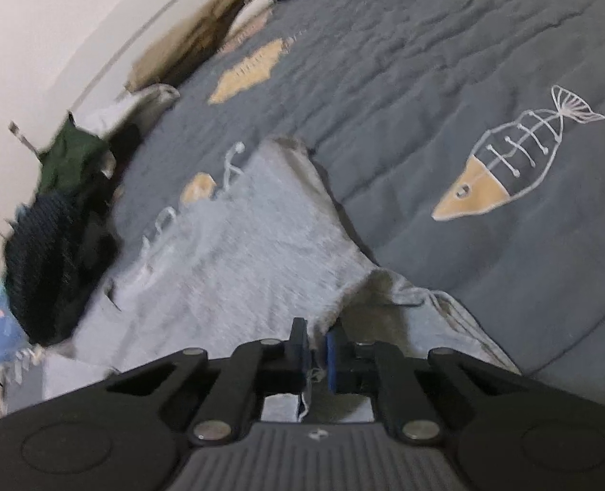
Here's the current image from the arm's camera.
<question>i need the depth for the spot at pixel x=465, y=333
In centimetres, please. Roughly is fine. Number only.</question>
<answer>15</answer>
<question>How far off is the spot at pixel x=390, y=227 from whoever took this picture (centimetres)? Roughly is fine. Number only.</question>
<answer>23</answer>
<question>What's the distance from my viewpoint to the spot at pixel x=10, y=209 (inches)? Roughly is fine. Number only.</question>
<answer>72</answer>
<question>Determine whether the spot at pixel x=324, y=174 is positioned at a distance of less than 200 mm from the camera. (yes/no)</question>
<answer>No.</answer>
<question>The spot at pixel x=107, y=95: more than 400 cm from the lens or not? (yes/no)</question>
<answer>No.</answer>
